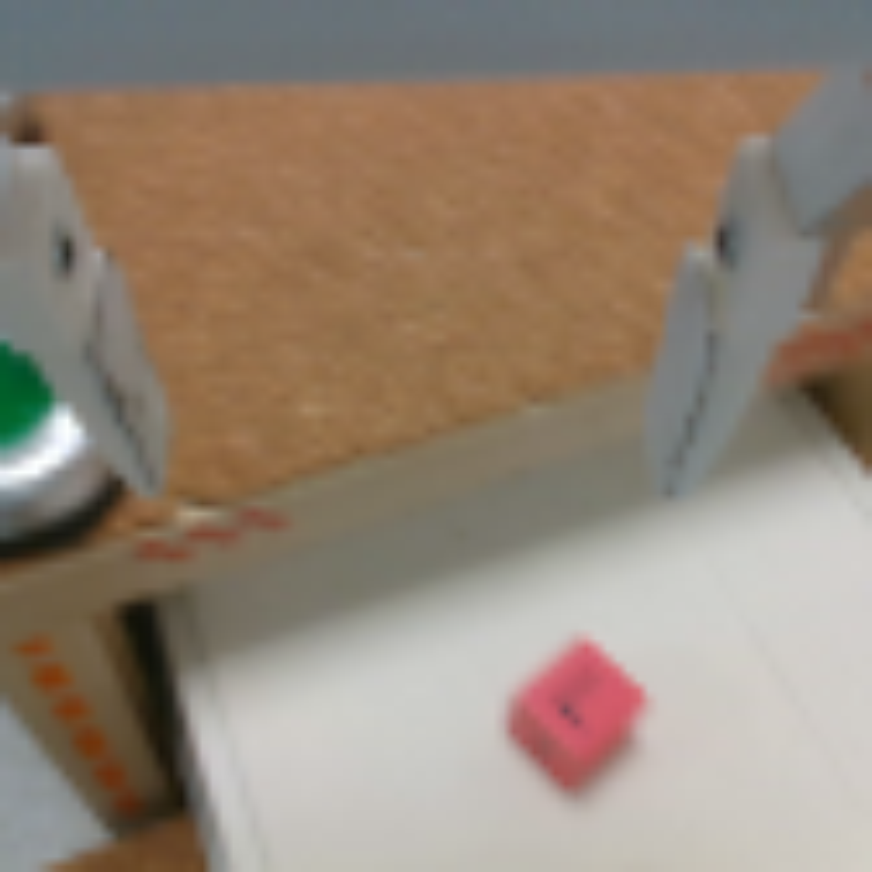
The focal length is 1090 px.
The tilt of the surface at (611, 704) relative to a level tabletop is 5 degrees.
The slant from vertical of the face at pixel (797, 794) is 88 degrees.
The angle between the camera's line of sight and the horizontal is 57 degrees.
